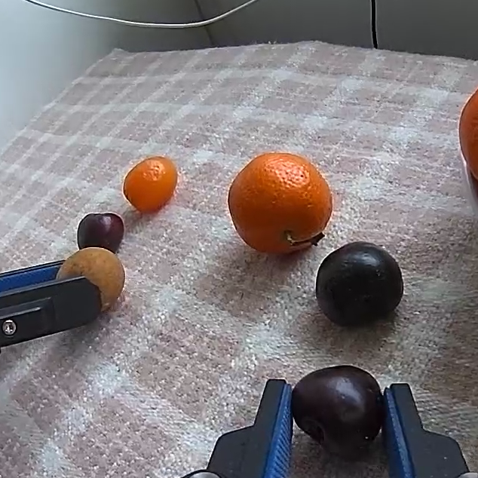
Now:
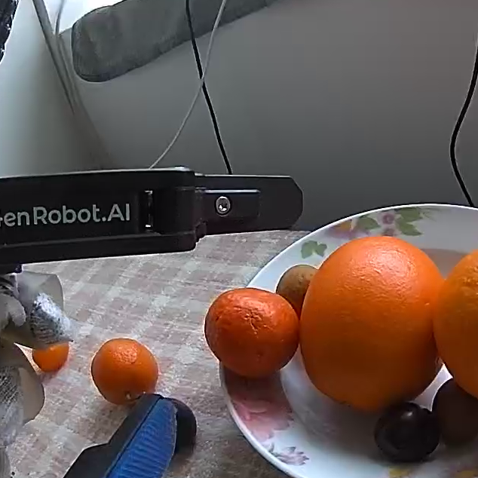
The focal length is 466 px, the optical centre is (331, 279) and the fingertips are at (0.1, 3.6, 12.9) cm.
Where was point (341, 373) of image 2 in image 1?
out of view
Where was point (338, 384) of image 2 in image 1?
out of view
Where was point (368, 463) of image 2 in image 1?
out of view
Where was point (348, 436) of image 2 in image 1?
out of view
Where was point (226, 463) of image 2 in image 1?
[452, 346]
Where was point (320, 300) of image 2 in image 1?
out of view
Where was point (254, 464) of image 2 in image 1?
out of view
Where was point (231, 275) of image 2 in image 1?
[412, 97]
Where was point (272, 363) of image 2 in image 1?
out of view
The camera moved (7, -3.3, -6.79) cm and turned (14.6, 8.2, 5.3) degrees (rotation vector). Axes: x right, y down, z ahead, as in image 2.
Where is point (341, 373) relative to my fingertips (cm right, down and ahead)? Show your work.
Match in image 1: out of view, so can't triangulate
Depth: about 17.4 cm
Right of the camera = (x - centre x) * depth / focal length = (341 - 331) * 17.4 / 466 = 0.4 cm
Down from the camera = (y - centre y) * depth / focal length = (373 - 279) * 17.4 / 466 = 3.5 cm
From the fingertips = (right, down, depth) - fingertips = (0.4, 3.5, 17.4) - (0.1, 3.6, 12.9) = (0.3, -0.1, 4.5) cm
Is that point where the fingertips would close? no
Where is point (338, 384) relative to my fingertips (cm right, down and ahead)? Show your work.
Match in image 1: out of view, so can't triangulate
Depth: about 17.7 cm
Right of the camera = (x - centre x) * depth / focal length = (338 - 331) * 17.7 / 466 = 0.3 cm
Down from the camera = (y - centre y) * depth / focal length = (384 - 279) * 17.7 / 466 = 4.0 cm
From the fingertips = (right, down, depth) - fingertips = (0.3, 4.0, 17.7) - (0.1, 3.6, 12.9) = (0.2, 0.4, 4.8) cm
Is that point where the fingertips would close? no
